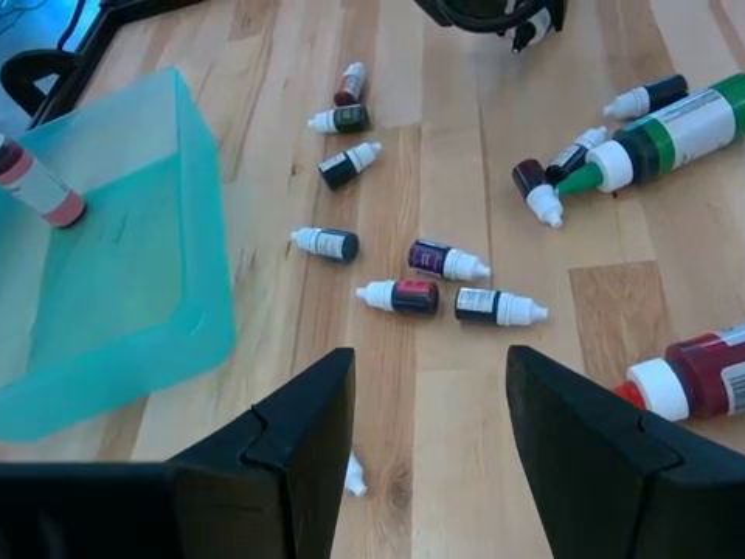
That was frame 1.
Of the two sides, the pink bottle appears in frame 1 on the left.
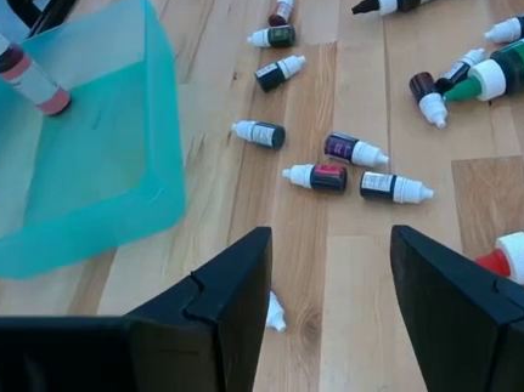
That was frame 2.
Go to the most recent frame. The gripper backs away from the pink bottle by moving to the right.
